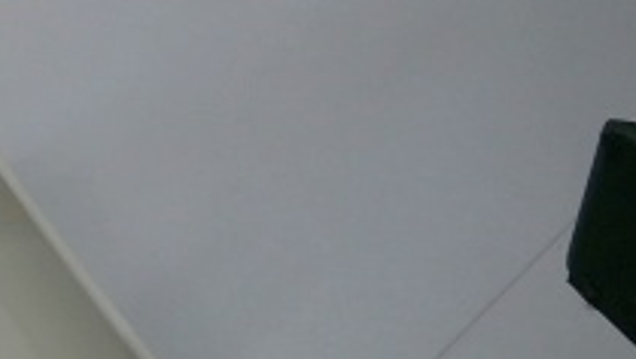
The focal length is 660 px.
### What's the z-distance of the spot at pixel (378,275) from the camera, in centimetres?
Estimated at 28.4 cm.

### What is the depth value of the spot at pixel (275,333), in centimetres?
Estimated at 25.3 cm.

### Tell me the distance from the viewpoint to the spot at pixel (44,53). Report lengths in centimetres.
32.6 cm from the camera.

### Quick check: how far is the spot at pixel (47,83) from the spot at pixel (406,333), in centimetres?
Roughly 20.5 cm.

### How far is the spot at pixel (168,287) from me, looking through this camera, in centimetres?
I'd say 25.5 cm.

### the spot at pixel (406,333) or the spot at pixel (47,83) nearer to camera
Looks like the spot at pixel (406,333).

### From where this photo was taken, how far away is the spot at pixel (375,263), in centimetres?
Roughly 28.7 cm.

